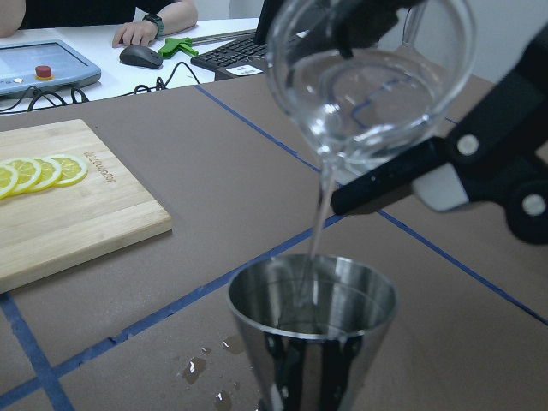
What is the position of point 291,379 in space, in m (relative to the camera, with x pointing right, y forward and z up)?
(0.006, 0.135, -0.059)

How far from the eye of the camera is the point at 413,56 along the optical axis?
116 millimetres

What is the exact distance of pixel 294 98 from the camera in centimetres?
11.9

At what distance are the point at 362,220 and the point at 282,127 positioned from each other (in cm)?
24.4

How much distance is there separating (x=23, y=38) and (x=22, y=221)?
0.90 metres

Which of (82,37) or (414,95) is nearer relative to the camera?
(414,95)

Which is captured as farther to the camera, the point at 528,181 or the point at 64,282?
the point at 64,282

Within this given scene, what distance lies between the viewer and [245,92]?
745 millimetres

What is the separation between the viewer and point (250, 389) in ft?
0.99

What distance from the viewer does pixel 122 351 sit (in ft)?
1.01

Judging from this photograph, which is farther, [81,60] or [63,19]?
[63,19]

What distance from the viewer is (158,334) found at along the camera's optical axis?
1.067 ft

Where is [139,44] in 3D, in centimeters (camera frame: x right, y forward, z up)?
(-38.0, 111.6, 45.7)

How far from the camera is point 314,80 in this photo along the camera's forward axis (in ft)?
0.41

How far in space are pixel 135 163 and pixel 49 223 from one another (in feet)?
0.50

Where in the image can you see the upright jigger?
(312, 329)

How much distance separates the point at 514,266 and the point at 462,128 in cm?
42.8

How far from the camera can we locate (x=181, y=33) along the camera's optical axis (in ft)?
4.15

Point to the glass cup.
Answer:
[368, 77]
